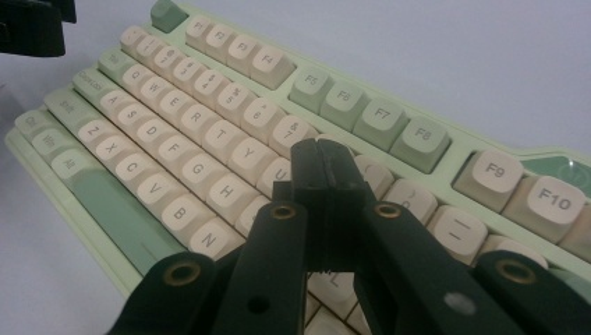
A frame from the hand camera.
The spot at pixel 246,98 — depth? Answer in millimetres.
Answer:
147 millimetres
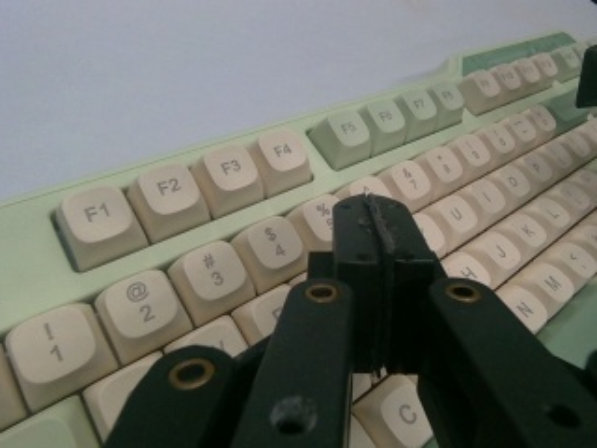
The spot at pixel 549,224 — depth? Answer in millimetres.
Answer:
151 millimetres
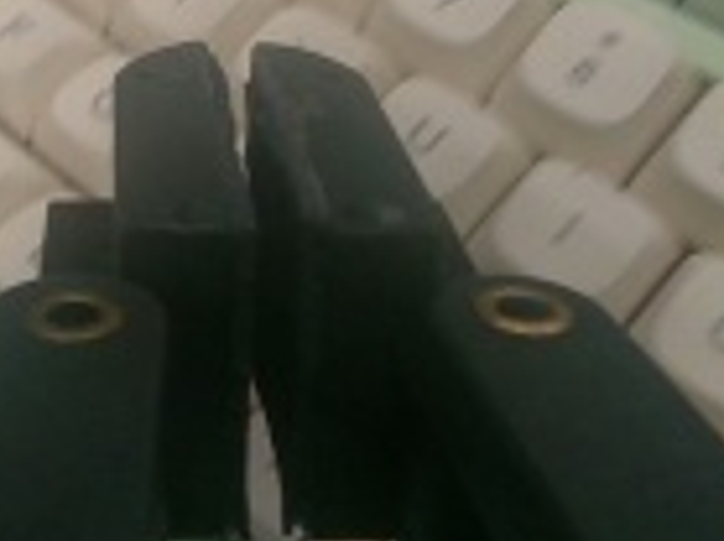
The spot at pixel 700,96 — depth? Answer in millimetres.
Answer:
134 millimetres
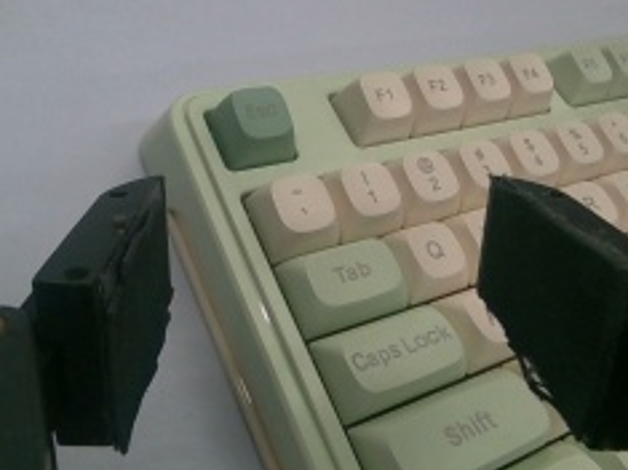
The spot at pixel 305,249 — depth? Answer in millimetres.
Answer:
132 millimetres
